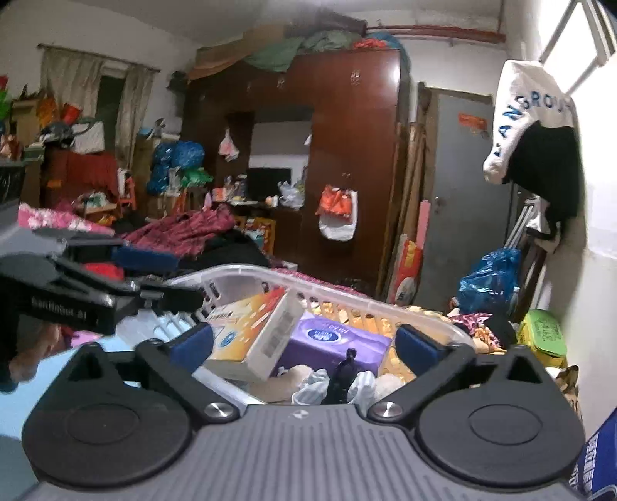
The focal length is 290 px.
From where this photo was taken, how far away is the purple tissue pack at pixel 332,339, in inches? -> The camera is 9.4 in from the purple tissue pack at pixel 332,339.
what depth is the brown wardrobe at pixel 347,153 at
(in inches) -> Maybe 91.5 in.
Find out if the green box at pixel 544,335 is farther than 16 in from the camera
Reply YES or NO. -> YES
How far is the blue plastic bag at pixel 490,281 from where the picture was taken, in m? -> I'd estimate 1.203 m.
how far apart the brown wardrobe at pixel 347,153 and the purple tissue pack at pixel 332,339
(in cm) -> Looks like 231.7 cm.
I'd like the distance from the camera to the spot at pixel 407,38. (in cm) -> 226.8 cm or so.
